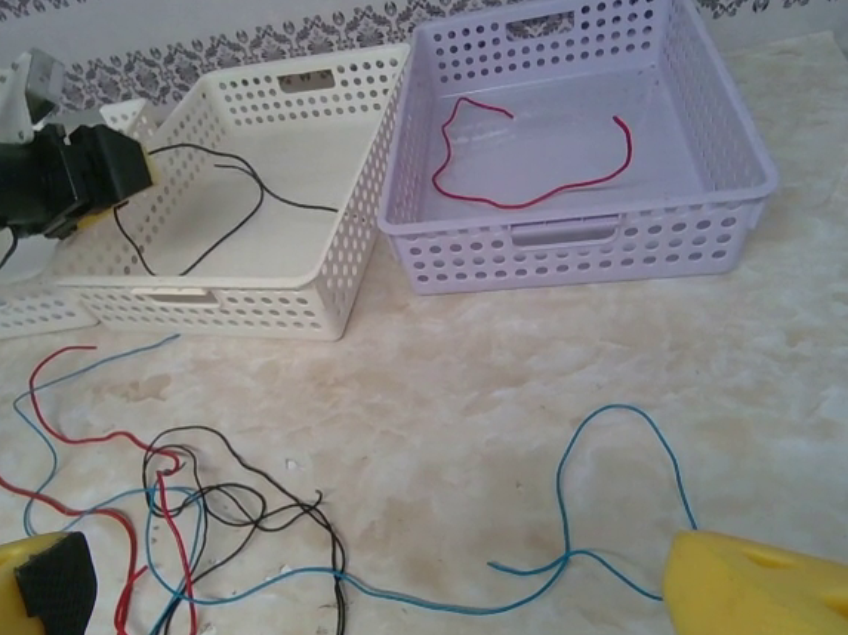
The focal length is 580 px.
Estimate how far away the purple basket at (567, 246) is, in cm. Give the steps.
Actual size ~ 25.5 cm
Edges: (391, 148), (751, 121)
Size in pixels = sqrt((751 - 391)**2 + (148 - 121)**2) = 361 px
Distance = focal length * actual size / size in pixels = 580 * 25.5 / 361 = 41.0 cm
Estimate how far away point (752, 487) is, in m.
0.32
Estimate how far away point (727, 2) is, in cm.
55.7
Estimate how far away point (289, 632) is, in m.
0.33
